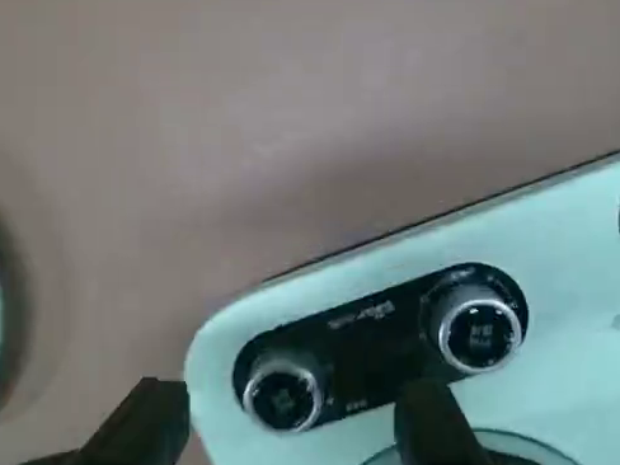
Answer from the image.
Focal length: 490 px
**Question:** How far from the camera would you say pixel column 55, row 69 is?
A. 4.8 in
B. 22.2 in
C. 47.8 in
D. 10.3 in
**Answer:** D

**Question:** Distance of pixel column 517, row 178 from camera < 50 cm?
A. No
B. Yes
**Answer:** B

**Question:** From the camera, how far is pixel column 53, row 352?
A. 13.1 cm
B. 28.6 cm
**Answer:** B

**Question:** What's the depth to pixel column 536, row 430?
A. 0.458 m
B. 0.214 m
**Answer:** B

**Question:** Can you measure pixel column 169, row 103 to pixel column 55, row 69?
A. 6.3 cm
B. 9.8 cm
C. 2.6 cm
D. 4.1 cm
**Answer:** A

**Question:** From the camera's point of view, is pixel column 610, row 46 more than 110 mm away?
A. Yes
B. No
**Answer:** A

